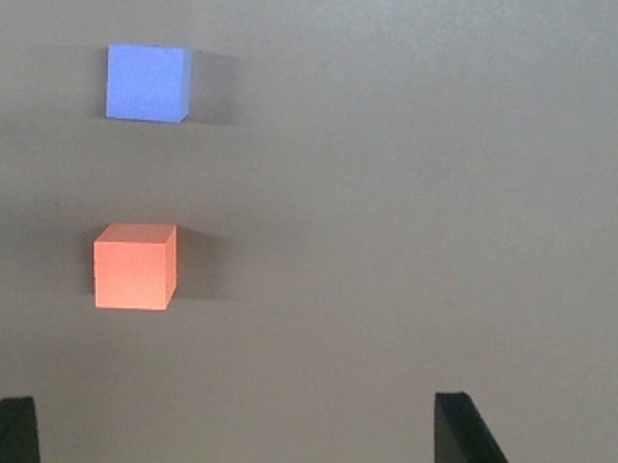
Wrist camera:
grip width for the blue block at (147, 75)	6.6 cm.
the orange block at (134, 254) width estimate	7.0 cm.
